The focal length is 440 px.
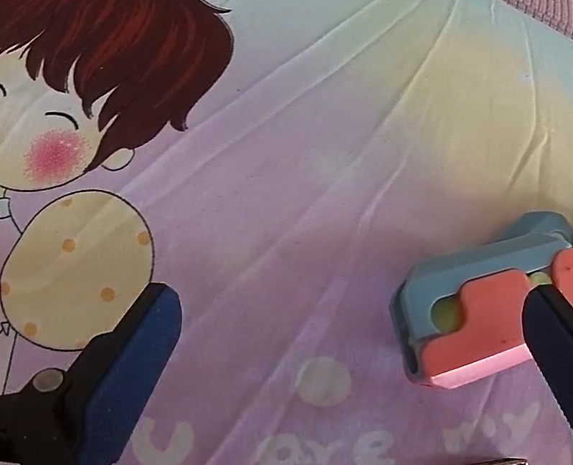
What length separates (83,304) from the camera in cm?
15.1

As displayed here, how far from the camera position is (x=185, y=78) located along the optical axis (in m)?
0.185

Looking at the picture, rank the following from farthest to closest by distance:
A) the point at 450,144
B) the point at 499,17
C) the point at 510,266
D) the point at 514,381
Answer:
the point at 499,17, the point at 450,144, the point at 514,381, the point at 510,266

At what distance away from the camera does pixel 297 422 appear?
0.144 metres

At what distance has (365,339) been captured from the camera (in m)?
0.157

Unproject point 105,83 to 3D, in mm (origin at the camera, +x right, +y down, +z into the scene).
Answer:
(-84, -64, 179)

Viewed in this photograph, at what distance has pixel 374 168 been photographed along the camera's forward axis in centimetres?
18.0

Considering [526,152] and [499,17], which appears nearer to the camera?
[526,152]

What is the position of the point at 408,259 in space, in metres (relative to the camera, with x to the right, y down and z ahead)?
(0.047, 0.011, 0.168)

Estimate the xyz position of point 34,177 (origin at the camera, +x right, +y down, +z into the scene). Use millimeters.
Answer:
(-107, -19, 164)

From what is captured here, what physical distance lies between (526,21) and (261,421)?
0.947 ft

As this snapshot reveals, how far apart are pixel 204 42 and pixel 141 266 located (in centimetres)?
10.9

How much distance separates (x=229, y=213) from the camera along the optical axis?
16.7 cm

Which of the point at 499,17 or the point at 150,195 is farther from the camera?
the point at 499,17

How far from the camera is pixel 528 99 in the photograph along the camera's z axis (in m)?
0.206

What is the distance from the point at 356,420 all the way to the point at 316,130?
0.118 m

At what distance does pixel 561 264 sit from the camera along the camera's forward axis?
13.1 centimetres

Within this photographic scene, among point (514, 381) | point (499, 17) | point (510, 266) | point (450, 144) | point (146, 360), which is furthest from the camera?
point (499, 17)

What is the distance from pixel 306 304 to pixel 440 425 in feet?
0.225

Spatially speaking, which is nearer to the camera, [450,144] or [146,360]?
[146,360]

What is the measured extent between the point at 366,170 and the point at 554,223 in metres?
0.084

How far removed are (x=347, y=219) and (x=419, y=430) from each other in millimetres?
86

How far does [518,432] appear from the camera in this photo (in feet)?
0.481
